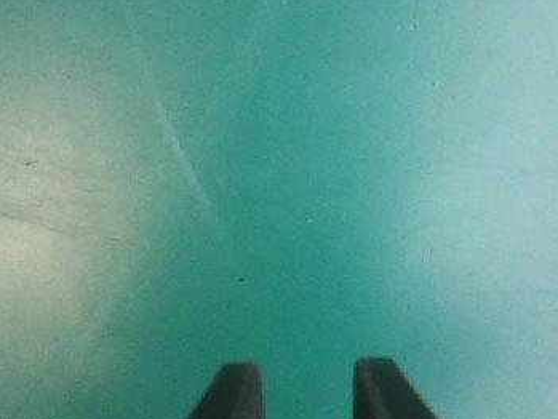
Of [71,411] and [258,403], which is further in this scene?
[71,411]

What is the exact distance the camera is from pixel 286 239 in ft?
0.633

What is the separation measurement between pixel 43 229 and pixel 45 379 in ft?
0.121

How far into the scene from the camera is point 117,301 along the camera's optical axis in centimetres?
19.6

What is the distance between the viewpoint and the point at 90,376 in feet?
0.643

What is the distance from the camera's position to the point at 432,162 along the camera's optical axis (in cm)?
19.2

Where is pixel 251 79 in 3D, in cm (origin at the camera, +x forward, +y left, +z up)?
(19.4, 0.7, 3.2)

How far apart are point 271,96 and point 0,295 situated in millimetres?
83

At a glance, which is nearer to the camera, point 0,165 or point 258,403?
point 258,403

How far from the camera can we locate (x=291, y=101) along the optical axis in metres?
0.194

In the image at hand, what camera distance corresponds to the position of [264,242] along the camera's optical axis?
0.193 metres

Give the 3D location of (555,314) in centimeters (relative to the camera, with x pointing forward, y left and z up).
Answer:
(18.9, -6.6, -2.5)

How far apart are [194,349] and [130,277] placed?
0.024m

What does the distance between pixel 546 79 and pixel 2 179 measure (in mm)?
135

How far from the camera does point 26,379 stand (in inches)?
7.75

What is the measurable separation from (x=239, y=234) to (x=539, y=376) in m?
0.080

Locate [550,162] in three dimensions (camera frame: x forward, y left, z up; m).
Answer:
(0.190, -0.066, 0.011)

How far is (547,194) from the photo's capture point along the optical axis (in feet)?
0.622

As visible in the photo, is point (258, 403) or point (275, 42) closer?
point (258, 403)

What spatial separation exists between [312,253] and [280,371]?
0.098 feet

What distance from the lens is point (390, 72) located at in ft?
0.633
